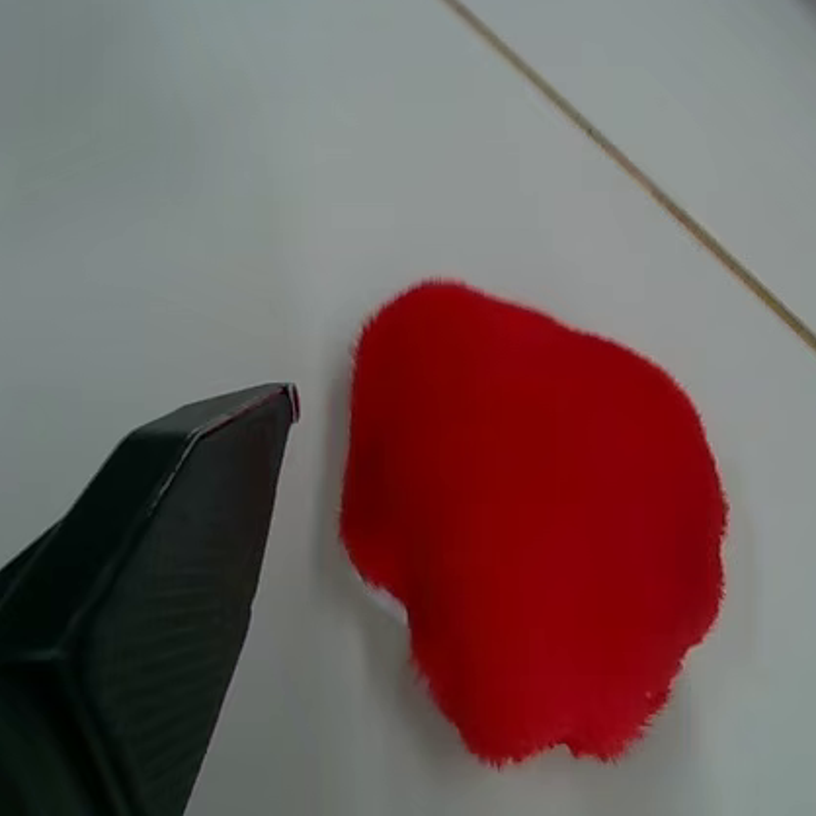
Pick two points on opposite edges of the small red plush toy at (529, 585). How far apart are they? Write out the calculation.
Actual size ≈ 7.3 cm
Opposite edges: (520, 759), (545, 315)
Apparent size = sqrt((545 - 520)^2 + (759 - 315)^2) = 445 px
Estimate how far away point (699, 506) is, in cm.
12.6
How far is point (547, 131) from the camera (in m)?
0.20
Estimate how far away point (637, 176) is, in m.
0.20
